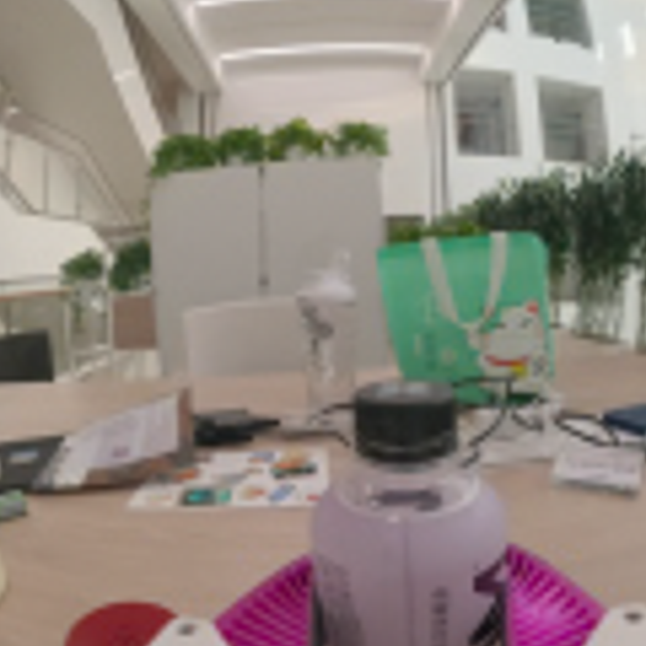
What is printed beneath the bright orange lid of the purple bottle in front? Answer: The lid of the purple bottle is black, not orange.
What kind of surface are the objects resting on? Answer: They are resting on a light wood-toned tabletop.
Distance of point (142, 551) from the lens? Measure in mm. Answer: 335mm.
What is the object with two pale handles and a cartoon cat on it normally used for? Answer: It is normally used for carrying things.
checking depth order, the spot located at (411, 589) or the green bag located at (476, 293) nearer the camera? Answer: The spot located at (411, 589).
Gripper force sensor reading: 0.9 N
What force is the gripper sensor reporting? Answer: 0.9 N
Point (164, 417) and point (293, 94): how much farther off is the second one? Measure in mm. Answer: 6240mm.
